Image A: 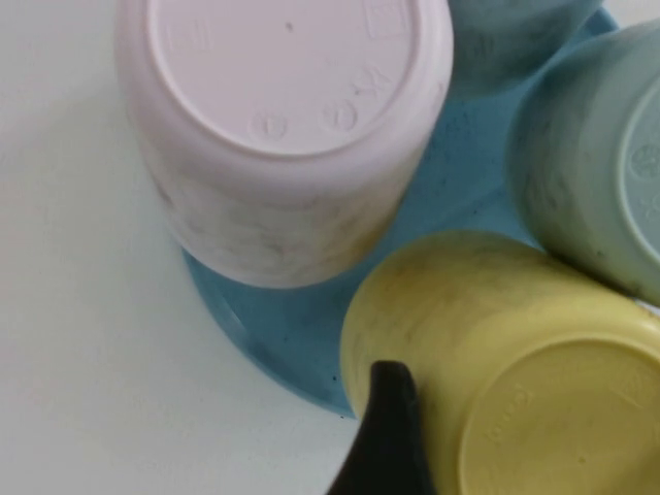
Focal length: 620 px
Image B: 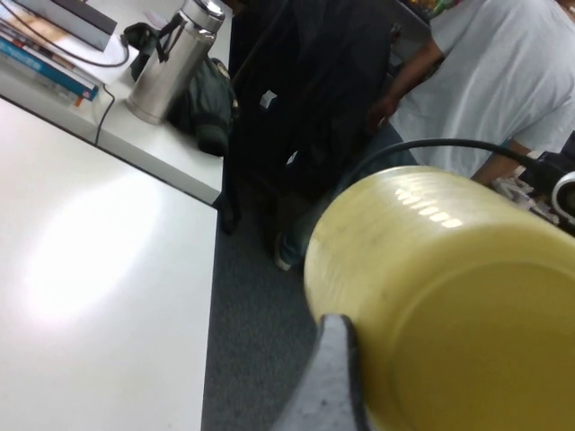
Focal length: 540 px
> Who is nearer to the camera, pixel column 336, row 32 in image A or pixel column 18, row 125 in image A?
pixel column 336, row 32 in image A
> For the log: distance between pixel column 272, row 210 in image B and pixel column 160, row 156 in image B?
approximately 1405 millimeters
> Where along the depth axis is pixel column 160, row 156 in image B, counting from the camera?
approximately 958 millimeters
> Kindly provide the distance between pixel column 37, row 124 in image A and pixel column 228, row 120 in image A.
approximately 191 millimeters
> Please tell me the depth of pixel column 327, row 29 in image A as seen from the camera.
approximately 111 millimeters
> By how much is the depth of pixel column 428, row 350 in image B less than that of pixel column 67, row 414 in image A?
169 millimeters
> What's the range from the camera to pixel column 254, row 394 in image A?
approximately 272 millimeters
